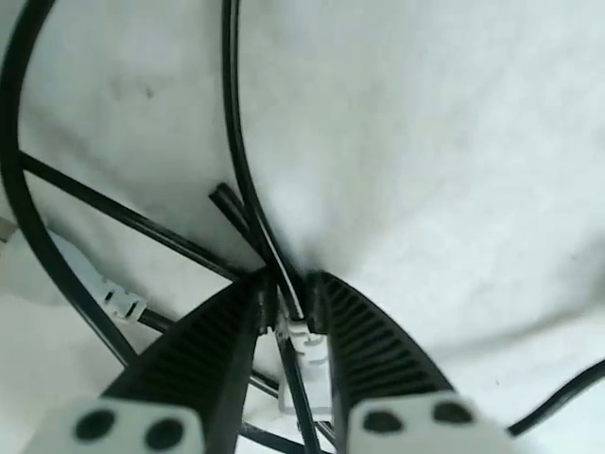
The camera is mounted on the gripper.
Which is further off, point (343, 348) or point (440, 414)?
Point (343, 348)
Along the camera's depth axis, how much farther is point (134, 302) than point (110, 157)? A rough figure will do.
2 centimeters
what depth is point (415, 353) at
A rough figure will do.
9 centimeters
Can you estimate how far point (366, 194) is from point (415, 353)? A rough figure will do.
4 centimeters
